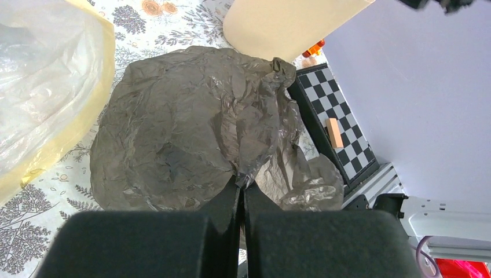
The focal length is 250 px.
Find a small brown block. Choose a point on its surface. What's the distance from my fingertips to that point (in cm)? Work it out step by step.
Where the fingertips would meet: pixel (243, 173), depth ≈ 14.9 cm
Small brown block: pixel (331, 121), depth ≈ 61.6 cm
Ahead = object depth − fingertip depth = 61.6 − 14.9 = 46.7 cm
Right of the fingertips ≈ 21.2 cm
Down from the fingertips ≈ -6.8 cm
Distance = √(ahead² + right² + down²) = √(46.7² + 21.2² + (-6.8)²) = 51.7 cm
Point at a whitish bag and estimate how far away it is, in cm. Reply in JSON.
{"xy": [57, 36], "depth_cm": 30.7}
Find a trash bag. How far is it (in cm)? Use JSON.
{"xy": [200, 125], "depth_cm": 15.6}
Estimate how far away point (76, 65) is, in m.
0.329
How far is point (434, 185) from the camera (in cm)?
72.9
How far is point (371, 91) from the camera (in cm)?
77.8
